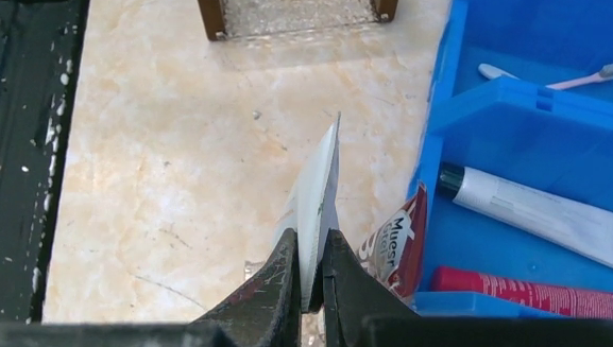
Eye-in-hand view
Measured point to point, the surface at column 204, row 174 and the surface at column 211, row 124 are 5 centimetres apart.
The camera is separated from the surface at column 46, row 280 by 36 centimetres.
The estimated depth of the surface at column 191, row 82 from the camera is 44 centimetres.
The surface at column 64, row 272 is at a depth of 36 centimetres.
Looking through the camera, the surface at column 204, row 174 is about 40 centimetres away.
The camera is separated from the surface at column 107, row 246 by 37 centimetres.
